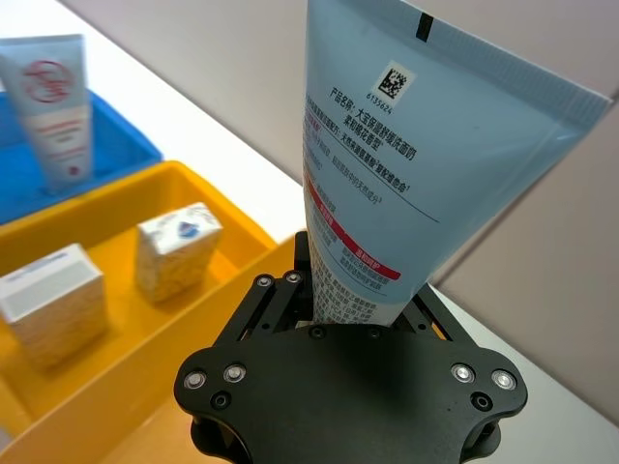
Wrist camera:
closer to camera (the pale blue tube located at (406, 193) vs the point at (264, 104)) ... the pale blue tube located at (406, 193)
the point at (411, 25) vs the point at (45, 367) closest ... the point at (411, 25)
depth reading for the point at (250, 364) ... 0.111 m
the point at (335, 314) depth from viewpoint ... 0.130 m
